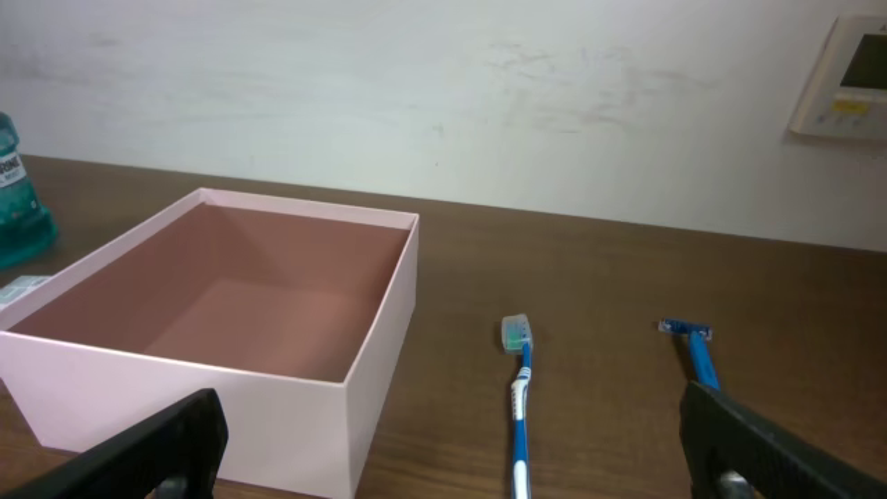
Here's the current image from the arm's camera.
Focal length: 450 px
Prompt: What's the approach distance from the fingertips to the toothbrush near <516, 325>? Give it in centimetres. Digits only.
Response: 24.3

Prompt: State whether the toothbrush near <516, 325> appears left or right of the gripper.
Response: right

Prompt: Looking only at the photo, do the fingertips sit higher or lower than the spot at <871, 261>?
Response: lower

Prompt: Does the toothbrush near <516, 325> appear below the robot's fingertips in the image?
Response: no

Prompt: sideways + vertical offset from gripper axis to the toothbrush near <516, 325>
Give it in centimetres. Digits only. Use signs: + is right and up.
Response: (6.2, -14.3)

